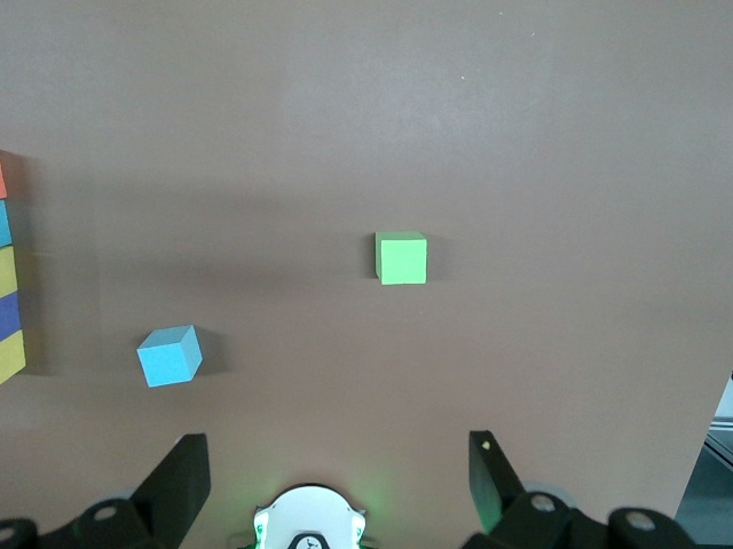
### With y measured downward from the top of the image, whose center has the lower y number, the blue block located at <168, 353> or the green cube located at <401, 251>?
The green cube

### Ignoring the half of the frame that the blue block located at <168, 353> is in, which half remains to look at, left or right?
Right

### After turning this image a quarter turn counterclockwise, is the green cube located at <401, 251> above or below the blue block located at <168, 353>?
Above

